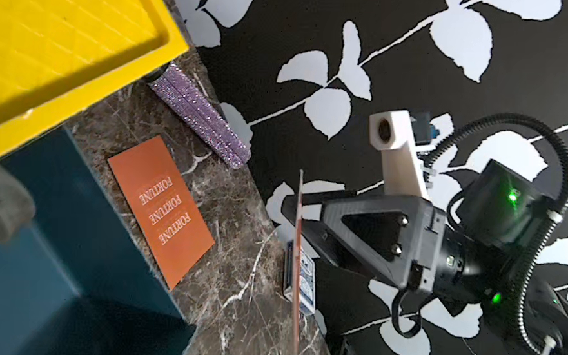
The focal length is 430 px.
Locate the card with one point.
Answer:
(296, 265)

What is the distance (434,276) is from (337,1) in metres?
0.47

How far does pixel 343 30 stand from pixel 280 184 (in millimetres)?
273

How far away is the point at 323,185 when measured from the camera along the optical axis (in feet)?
2.48

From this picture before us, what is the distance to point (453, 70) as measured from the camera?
2.094ft

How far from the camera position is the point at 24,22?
0.12 m

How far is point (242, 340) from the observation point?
0.54 m

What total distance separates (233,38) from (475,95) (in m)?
0.40

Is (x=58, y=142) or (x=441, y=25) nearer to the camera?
(x=58, y=142)

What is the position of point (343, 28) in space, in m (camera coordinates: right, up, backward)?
(0.095, 0.223, -0.671)

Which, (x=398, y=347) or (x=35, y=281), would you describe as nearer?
(x=35, y=281)

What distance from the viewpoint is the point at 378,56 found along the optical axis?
66.6 centimetres

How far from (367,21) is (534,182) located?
33.8 centimetres

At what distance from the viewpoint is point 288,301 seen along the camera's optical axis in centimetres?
66.9

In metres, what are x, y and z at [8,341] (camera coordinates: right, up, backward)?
(-0.149, -0.082, -0.243)

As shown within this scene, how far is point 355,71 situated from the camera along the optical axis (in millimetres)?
684

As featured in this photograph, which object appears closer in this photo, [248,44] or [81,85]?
[81,85]

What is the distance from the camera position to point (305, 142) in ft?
2.44
